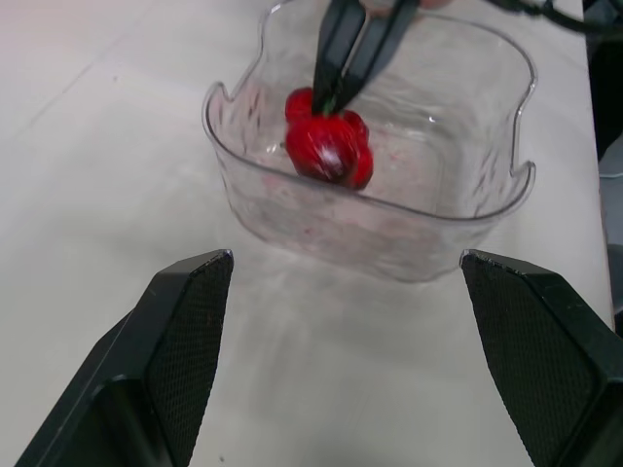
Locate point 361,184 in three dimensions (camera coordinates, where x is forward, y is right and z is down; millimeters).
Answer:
(232, 29, -32)

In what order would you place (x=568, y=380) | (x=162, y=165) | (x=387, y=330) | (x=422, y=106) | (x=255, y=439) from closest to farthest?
1. (x=568, y=380)
2. (x=255, y=439)
3. (x=387, y=330)
4. (x=162, y=165)
5. (x=422, y=106)

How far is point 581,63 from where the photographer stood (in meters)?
0.34

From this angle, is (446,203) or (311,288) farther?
(446,203)

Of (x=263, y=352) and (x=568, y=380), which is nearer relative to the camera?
(x=568, y=380)

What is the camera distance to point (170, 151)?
9.88 inches

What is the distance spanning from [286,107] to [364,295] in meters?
0.14

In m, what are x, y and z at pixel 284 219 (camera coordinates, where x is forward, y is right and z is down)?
(0.229, -0.017, -0.011)

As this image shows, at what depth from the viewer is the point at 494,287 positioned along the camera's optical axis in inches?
3.39

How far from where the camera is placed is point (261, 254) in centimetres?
21.7

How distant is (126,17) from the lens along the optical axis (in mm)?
332

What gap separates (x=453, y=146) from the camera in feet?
0.90

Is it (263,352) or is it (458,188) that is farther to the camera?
(458,188)

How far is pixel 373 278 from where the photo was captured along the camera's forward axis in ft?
0.70

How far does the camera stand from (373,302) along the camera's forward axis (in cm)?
20.6

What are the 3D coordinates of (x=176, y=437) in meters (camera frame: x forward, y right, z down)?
(0.065, -0.023, 0.034)

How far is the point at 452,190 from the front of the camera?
25.1 cm

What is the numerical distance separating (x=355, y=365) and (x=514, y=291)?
0.404 ft

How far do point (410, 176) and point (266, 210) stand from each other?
9.9 cm

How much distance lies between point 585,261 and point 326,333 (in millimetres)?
168

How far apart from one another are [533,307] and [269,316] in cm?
14.5

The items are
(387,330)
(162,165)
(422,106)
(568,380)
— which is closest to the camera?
(568,380)

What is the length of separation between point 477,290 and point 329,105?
0.15m
